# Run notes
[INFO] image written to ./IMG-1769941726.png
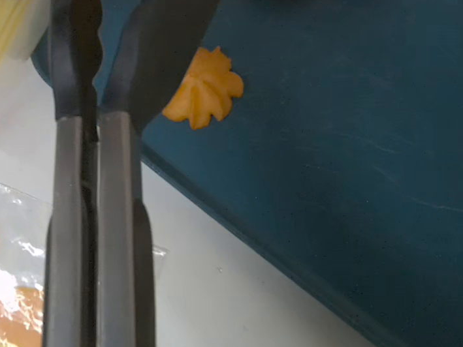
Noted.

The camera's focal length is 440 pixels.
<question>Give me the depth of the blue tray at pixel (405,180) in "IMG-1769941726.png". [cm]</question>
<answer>24.6 centimetres</answer>
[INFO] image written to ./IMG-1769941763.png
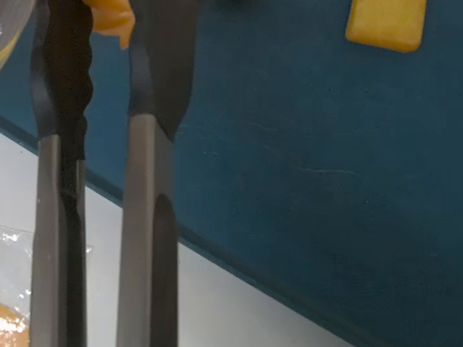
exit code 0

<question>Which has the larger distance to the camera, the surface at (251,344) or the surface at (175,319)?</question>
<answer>the surface at (251,344)</answer>
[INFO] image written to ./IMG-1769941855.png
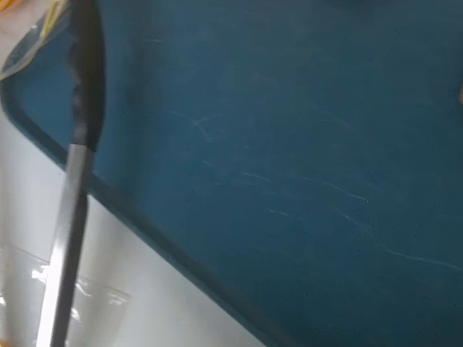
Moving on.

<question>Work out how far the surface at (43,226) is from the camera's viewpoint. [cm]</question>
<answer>21.1 centimetres</answer>
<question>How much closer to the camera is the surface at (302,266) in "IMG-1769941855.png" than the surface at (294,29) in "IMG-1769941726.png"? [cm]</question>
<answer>3.8 centimetres</answer>
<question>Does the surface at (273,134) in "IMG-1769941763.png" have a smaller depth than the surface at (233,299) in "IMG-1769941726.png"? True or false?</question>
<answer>false</answer>
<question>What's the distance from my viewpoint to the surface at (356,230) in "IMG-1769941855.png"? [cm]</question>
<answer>22.5 centimetres</answer>
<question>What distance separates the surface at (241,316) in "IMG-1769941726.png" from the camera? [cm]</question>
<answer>22.2 centimetres</answer>
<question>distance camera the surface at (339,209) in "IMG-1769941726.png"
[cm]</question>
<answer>23.8 centimetres</answer>
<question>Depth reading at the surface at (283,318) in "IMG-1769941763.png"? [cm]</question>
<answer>23.8 centimetres</answer>
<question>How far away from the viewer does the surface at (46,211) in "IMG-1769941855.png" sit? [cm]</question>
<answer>21.4 centimetres</answer>
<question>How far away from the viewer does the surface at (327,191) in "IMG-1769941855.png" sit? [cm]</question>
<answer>23.0 centimetres</answer>
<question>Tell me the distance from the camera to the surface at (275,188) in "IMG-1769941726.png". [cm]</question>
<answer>23.5 centimetres</answer>
